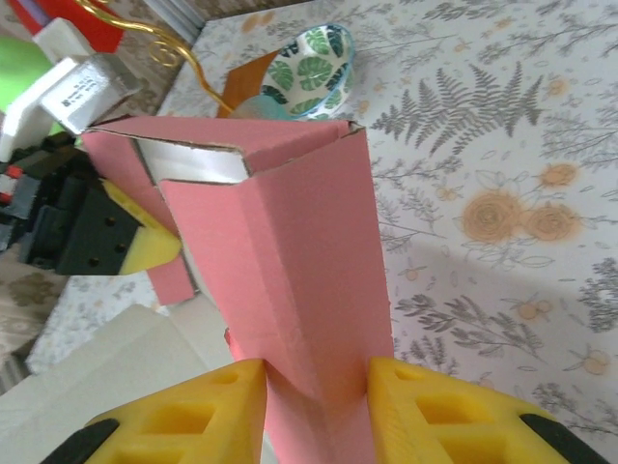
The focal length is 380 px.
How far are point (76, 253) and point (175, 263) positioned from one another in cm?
5.9

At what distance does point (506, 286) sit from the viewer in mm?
277

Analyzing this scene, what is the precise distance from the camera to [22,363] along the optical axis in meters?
0.668

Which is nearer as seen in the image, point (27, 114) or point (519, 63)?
point (27, 114)

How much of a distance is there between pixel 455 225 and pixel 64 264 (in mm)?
282

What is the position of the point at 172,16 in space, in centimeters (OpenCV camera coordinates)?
(-27.8, -42.8, 74.4)

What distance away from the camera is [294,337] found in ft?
0.254

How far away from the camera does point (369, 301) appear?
0.090 meters

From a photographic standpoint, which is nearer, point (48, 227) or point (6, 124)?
point (6, 124)

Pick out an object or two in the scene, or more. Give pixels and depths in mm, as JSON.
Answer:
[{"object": "leaf-patterned bowl", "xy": [315, 58], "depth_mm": 450}]

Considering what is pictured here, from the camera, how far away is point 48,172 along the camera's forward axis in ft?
0.631

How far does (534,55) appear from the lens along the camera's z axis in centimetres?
32.9

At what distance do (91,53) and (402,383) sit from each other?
9.29 inches

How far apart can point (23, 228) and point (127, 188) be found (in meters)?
0.058

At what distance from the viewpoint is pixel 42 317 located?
0.717m

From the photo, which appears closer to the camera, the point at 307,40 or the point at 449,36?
the point at 449,36

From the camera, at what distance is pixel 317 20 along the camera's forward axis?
0.529 m

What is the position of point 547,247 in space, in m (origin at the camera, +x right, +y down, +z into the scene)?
(0.171, 0.012, 0.270)
